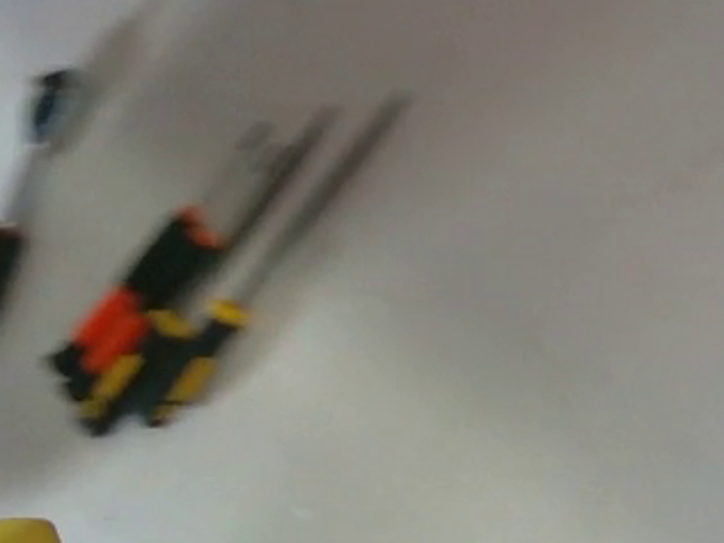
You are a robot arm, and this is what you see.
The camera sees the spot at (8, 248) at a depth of 0.463 metres.
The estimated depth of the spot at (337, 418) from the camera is 0.358 metres.
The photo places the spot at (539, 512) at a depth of 0.309 metres.
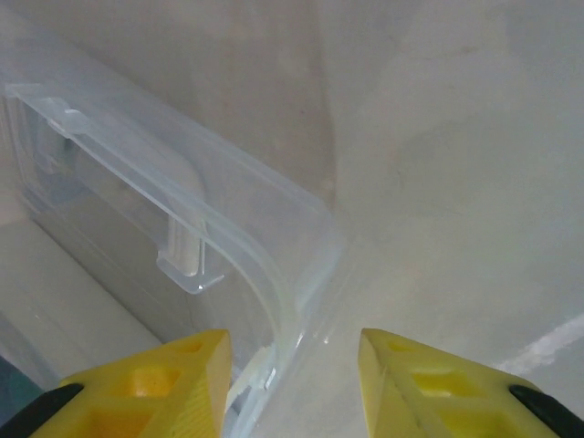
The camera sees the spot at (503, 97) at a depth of 0.087 metres.
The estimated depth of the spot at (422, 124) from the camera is 0.100 metres.
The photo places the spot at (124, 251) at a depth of 0.226 metres.
